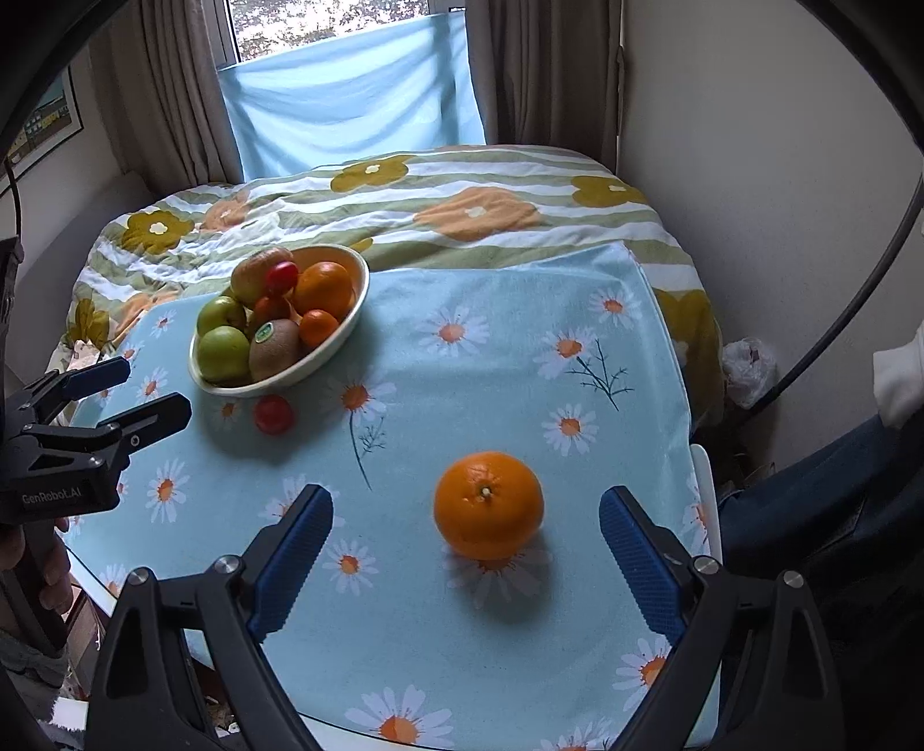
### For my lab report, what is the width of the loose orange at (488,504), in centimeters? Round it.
about 6 centimeters

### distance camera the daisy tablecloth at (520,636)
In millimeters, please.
about 166 millimeters

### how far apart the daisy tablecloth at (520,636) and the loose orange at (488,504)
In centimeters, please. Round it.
about 9 centimeters

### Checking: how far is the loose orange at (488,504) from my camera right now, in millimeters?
about 167 millimeters

